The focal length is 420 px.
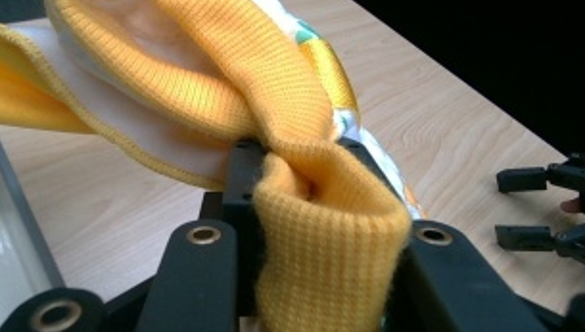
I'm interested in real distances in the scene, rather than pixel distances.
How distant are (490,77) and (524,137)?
0.515 m

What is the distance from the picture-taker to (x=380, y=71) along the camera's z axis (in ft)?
1.682

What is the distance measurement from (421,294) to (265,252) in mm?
27

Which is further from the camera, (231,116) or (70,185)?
(70,185)

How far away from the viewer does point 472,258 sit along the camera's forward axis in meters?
0.070

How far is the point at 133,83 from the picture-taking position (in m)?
0.097

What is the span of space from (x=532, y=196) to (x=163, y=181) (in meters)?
0.363

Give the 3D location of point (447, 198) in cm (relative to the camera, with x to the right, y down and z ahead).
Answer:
(14.3, 3.0, 40.3)

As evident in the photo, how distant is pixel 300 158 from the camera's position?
9.2cm

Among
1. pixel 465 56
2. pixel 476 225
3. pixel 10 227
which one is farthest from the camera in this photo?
pixel 465 56

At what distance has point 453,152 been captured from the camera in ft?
1.479

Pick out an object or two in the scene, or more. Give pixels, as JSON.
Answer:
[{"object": "band", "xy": [307, 194]}]

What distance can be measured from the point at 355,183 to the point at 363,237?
0.017 metres

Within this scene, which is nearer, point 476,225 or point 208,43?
point 208,43

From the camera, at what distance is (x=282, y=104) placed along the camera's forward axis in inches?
3.96

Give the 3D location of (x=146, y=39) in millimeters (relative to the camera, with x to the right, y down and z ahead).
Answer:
(-40, -35, 110)

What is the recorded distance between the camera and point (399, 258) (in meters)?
0.075

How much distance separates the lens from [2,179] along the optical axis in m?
0.192
